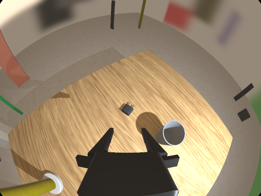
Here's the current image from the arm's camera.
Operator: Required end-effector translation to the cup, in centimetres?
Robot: 16 cm to the right; 10 cm down; 18 cm forward
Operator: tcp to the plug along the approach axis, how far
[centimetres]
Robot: 22 cm
